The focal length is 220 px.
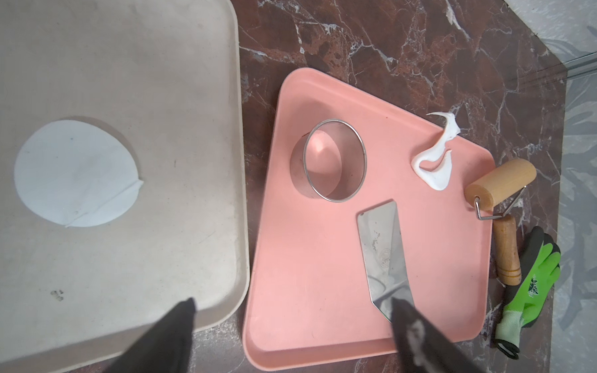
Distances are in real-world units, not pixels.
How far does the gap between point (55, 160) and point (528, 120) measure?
0.703 meters

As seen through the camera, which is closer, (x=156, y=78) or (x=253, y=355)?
(x=156, y=78)

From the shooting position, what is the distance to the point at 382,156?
0.279 meters

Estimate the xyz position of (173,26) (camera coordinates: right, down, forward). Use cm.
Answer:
(-10.1, -12.1, 17.7)

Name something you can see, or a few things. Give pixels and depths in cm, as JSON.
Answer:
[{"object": "beige tray", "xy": [167, 72], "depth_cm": 17.5}, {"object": "thin round white dumpling wrapper", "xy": [74, 173], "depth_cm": 14.9}]

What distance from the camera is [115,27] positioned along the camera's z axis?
160 mm

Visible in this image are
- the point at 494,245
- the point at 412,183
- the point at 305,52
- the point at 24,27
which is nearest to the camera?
the point at 24,27

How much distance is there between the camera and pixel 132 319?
0.537 feet

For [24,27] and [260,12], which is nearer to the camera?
[24,27]

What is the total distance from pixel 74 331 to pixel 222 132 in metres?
0.168

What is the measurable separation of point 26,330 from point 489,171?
55.2 cm

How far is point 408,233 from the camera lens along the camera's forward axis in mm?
297

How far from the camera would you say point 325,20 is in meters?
0.247

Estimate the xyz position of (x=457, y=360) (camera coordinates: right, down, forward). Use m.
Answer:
(0.045, 0.046, 0.065)

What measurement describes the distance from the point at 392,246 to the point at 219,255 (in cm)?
20.6

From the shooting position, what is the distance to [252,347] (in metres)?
0.201

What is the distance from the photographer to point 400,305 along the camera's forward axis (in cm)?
9.0

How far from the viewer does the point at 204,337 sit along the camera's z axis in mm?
188
